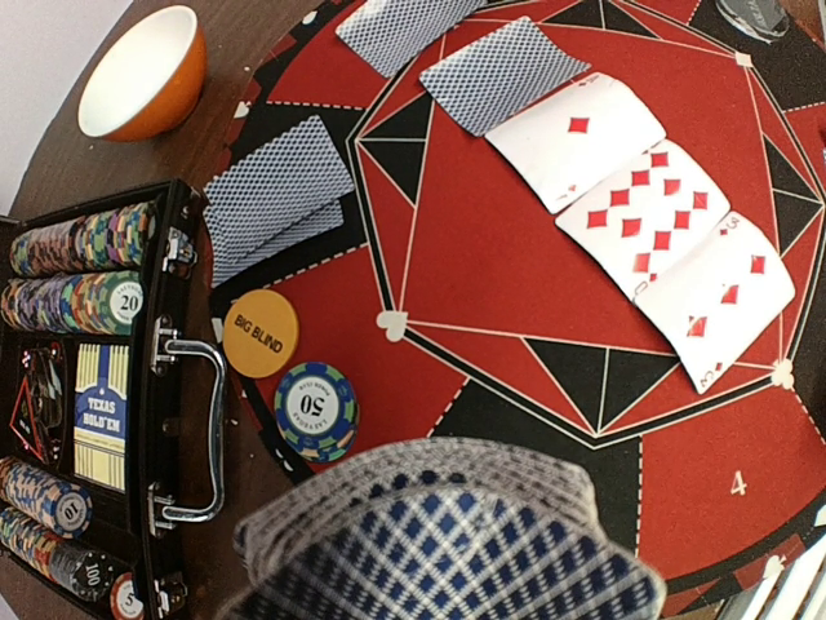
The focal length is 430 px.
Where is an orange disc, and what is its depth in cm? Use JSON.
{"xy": [260, 333], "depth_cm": 22.2}
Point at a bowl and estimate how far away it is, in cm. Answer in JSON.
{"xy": [142, 71], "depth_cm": 25.7}
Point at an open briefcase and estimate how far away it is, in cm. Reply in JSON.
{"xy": [168, 426], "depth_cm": 22.0}
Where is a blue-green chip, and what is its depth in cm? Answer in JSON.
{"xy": [315, 410], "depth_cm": 18.9}
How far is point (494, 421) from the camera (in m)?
0.198
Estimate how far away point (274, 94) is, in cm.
25.4
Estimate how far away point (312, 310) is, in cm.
22.3
